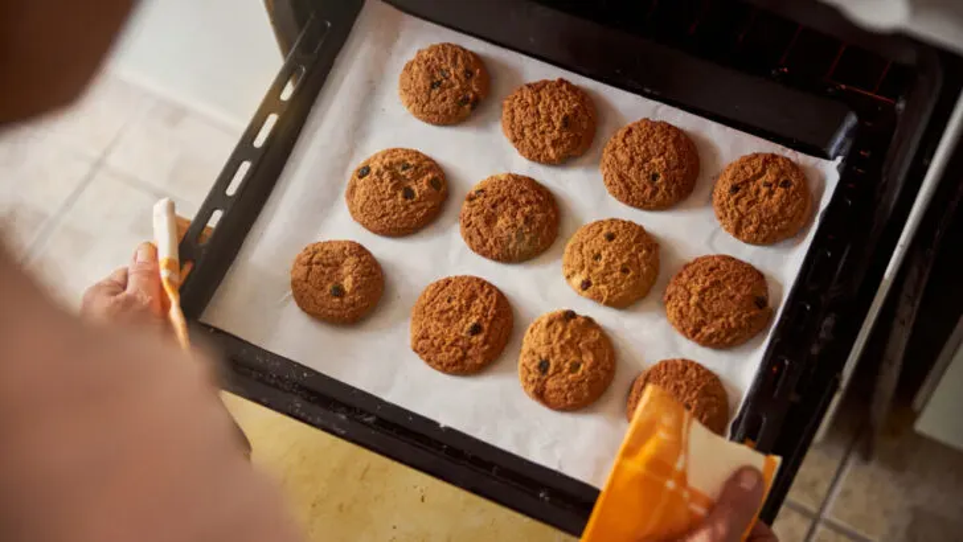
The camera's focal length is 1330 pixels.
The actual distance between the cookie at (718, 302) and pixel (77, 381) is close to fifty centimetres.
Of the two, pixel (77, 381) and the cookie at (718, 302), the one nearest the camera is pixel (77, 381).
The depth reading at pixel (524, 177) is ninety-two centimetres.
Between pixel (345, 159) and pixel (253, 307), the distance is thirteen centimetres.
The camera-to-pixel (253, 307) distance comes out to ninety centimetres.
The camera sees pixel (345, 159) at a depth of ninety-four centimetres.
